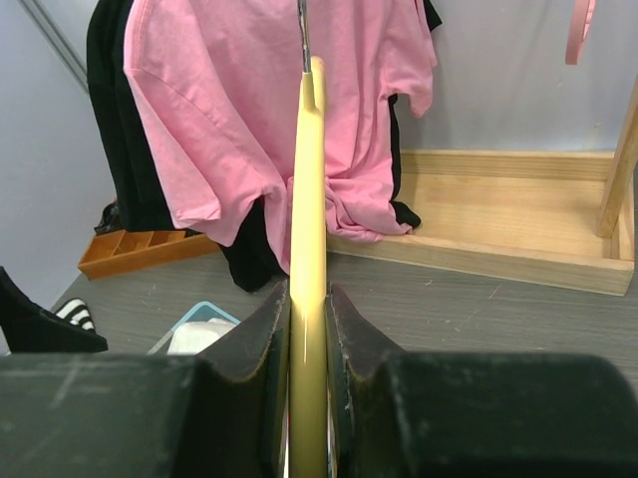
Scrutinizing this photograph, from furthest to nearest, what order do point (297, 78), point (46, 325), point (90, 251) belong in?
point (90, 251) → point (297, 78) → point (46, 325)

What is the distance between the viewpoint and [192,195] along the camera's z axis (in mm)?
466

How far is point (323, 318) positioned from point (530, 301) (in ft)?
1.64

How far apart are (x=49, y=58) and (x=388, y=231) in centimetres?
85.0

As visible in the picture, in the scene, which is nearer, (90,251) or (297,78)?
(297,78)

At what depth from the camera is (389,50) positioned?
571 millimetres

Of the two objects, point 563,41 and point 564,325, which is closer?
point 564,325

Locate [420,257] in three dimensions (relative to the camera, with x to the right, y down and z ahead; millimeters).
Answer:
(164, 22, 604)

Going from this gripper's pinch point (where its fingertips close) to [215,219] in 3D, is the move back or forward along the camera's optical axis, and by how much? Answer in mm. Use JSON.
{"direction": "forward", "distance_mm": 322}

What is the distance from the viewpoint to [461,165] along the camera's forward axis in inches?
28.11

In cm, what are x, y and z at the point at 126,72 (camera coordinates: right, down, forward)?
(-18.9, -17.3, 39.1)

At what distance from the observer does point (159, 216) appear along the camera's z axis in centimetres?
51.9

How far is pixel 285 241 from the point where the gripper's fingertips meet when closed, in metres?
0.41

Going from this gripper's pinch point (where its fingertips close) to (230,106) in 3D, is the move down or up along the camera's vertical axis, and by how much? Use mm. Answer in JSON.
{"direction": "up", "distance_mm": 174}

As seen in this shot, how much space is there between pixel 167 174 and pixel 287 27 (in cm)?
23.2

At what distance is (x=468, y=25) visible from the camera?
0.62m

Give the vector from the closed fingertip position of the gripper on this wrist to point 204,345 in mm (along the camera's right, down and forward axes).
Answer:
(-119, 95, 284)

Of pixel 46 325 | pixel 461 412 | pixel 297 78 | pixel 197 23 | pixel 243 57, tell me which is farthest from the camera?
pixel 297 78

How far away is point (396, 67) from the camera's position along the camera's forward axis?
23.07 inches

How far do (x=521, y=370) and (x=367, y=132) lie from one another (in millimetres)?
592

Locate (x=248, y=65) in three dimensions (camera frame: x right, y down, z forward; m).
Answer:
(-0.078, -0.214, 0.467)

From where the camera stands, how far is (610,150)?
692 millimetres

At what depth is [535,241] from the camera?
580 mm

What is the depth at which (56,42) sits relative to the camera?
2.829 ft

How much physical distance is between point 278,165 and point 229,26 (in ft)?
0.61

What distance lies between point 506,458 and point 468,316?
1.809ft
